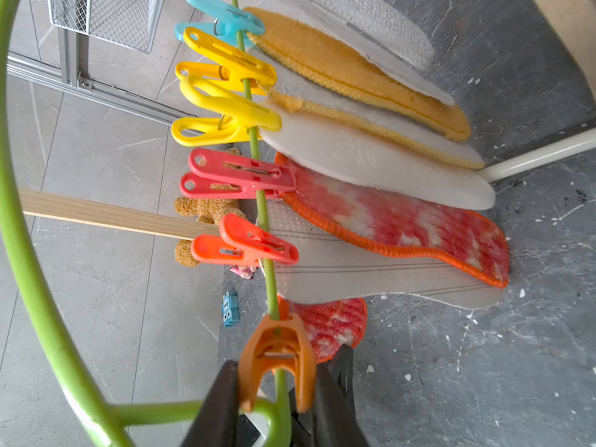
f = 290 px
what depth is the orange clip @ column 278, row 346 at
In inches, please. 4.0 in
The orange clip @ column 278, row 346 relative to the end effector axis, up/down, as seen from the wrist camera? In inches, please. 0.1 in up
